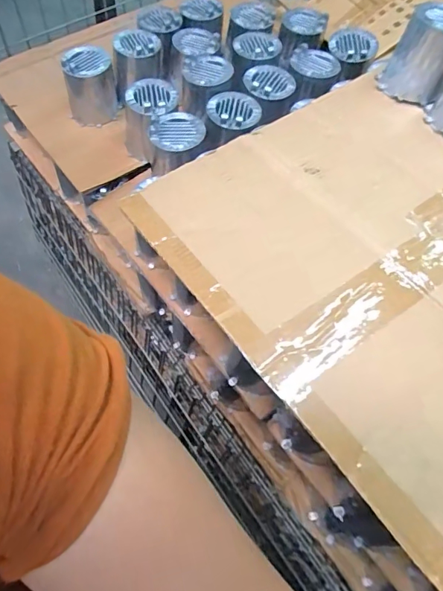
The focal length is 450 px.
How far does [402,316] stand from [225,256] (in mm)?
202

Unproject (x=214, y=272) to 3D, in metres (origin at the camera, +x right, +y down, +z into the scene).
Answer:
(-0.013, -0.031, 0.522)

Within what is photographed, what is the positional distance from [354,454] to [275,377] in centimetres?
9.3

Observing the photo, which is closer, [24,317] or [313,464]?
[24,317]

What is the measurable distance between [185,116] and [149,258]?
232mm

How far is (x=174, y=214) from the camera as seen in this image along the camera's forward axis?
0.544 meters

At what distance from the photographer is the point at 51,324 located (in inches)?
7.85

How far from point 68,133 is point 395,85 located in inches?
22.13

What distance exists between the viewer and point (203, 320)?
2.080ft

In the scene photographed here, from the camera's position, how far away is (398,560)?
0.535 meters

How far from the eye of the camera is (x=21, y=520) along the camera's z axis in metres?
0.183

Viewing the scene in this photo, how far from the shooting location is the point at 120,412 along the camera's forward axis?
20.8 cm

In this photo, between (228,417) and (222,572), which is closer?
(222,572)

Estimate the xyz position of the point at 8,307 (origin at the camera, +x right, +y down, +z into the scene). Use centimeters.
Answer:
(-9.7, 0.4, 19.2)

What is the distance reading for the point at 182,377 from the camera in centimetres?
79.1

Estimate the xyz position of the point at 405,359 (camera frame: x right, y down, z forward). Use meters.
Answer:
(0.183, 0.060, 0.501)

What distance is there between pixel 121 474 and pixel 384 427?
32.2cm

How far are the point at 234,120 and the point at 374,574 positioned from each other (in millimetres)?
636

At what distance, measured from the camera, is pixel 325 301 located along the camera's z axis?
51.4 cm

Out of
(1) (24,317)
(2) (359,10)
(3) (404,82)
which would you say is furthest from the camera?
(2) (359,10)

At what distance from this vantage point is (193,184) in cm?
56.1

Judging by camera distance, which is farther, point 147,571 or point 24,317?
point 147,571

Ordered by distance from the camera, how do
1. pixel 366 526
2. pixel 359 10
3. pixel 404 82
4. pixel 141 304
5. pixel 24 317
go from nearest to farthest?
pixel 24 317 → pixel 366 526 → pixel 404 82 → pixel 141 304 → pixel 359 10
